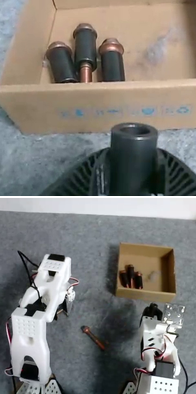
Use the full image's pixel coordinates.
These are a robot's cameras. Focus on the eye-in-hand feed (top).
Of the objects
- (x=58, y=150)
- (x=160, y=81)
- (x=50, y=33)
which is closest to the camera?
(x=160, y=81)

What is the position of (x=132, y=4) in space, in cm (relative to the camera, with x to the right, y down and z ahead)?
(3.4, -9.4, 29.0)

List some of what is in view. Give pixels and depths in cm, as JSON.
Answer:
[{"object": "cardboard box", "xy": [127, 107], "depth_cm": 18.2}, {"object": "held sleeve", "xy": [133, 171], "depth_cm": 11.6}]

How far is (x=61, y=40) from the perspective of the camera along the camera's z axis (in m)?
0.274

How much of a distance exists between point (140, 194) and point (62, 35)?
19.4 cm

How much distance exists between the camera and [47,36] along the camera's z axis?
27.3cm

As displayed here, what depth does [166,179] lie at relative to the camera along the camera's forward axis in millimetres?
103

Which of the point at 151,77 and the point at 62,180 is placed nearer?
the point at 62,180

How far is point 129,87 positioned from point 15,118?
0.081 meters

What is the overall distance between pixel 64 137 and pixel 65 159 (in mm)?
16

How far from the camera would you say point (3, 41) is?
0.939 ft

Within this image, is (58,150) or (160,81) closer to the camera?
(160,81)

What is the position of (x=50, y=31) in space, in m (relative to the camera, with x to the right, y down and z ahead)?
(-0.044, -0.062, 0.282)

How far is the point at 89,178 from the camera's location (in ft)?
0.349

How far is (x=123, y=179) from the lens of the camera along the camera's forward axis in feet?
0.386

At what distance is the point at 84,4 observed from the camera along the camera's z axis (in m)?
0.296

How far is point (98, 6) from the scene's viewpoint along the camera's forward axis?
0.296 m

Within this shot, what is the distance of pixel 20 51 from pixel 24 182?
0.090 m
